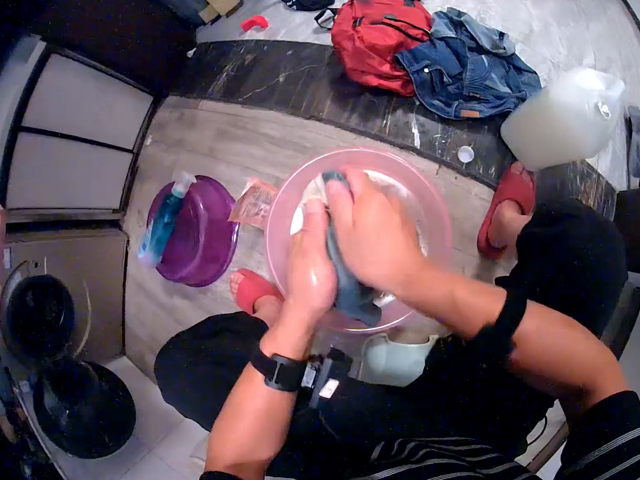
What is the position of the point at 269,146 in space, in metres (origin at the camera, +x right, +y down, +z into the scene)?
(-0.154, -0.276, 0.721)

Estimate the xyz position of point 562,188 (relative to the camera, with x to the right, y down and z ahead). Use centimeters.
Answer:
(64.7, -15.5, 45.1)

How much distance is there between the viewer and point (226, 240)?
27.09 inches

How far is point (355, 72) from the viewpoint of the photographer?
50.9 centimetres

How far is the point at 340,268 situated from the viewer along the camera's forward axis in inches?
9.34

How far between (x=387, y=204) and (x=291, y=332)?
14.4cm

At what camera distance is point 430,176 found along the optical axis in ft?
1.877

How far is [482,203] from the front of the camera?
0.545 meters

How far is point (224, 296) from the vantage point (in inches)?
29.07

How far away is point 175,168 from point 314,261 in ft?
2.706

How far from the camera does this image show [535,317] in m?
0.145

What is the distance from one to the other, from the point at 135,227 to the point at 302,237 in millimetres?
912

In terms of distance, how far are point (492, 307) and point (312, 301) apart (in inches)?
6.01

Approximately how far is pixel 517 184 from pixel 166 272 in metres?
1.006

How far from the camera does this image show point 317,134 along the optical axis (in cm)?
65.7

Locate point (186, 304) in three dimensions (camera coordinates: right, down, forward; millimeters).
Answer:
(-451, 204, 755)

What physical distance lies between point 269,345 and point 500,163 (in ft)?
2.103

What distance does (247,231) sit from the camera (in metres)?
0.697
